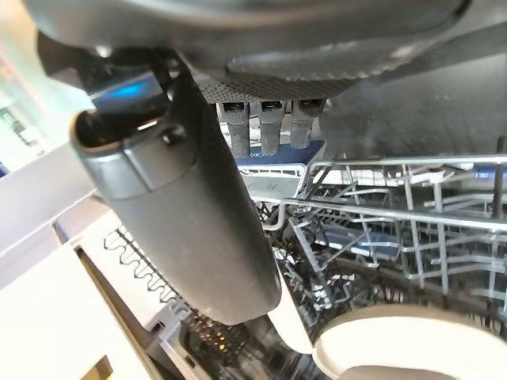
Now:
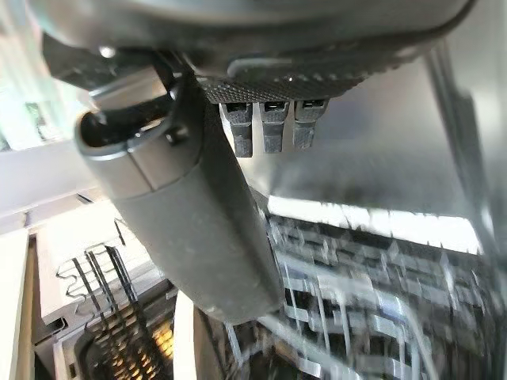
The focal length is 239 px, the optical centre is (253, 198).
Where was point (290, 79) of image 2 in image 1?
on the gripper
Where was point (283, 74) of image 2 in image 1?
on the gripper
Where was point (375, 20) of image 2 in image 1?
on the gripper
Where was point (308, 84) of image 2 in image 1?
on the gripper
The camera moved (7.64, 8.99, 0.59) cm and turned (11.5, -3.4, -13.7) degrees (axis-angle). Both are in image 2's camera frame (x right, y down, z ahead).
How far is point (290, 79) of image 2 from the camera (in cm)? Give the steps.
In image 1: it moves with the camera, so can't triangulate
Depth by eye: about 6.3 cm
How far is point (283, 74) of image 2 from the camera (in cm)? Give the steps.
In image 1: it moves with the camera, so can't triangulate
Depth by eye: about 6.0 cm
